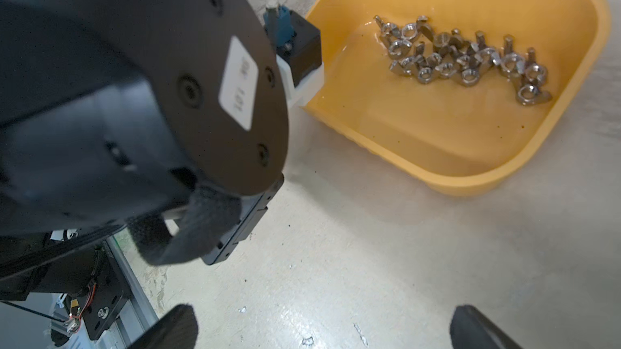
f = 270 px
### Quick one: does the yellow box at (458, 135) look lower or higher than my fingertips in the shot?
higher

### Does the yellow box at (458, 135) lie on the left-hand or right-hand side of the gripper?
right

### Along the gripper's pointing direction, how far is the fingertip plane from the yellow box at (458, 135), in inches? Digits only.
6.8

